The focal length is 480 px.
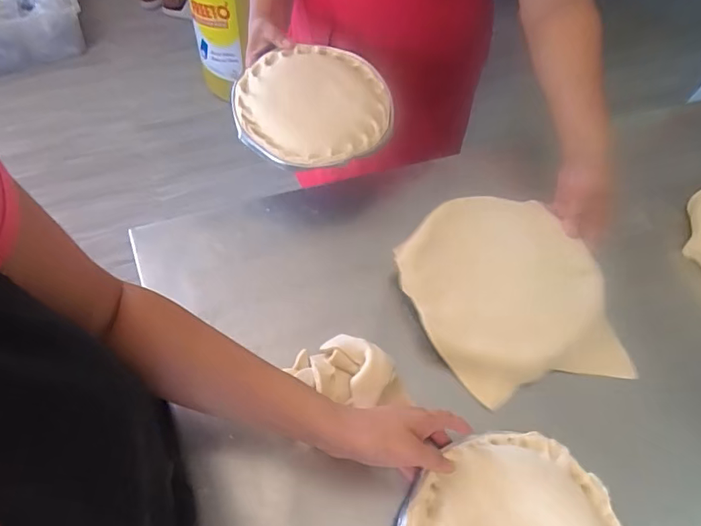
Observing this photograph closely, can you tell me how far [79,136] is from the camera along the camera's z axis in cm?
198.6

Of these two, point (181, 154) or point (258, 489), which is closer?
point (258, 489)

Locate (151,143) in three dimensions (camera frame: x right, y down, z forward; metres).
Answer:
(-0.797, -0.470, 1.900)

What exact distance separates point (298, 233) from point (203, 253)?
118mm

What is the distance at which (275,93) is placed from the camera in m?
0.609

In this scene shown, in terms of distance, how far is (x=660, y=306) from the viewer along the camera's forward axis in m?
0.594

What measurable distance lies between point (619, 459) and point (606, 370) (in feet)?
0.299

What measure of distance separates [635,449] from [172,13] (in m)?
2.509

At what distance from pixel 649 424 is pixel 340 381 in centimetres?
33.8

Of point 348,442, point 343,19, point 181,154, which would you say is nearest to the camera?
point 348,442

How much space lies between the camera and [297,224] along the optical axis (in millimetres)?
605

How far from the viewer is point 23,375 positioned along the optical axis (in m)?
0.173

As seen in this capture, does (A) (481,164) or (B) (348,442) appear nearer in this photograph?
(B) (348,442)

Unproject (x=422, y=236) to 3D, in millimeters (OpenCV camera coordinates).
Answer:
(81, -29, 565)

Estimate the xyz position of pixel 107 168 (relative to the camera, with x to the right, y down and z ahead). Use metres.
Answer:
(-0.974, -0.373, 1.883)

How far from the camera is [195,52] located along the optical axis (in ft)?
6.839

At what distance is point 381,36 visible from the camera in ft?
2.546

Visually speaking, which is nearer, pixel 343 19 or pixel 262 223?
pixel 262 223

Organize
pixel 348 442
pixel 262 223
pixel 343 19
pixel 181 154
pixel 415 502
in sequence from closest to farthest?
1. pixel 348 442
2. pixel 415 502
3. pixel 262 223
4. pixel 343 19
5. pixel 181 154

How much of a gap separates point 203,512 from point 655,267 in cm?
59.7

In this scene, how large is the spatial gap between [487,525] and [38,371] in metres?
0.371

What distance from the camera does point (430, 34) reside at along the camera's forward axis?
29.89 inches

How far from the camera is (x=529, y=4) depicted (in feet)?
2.413
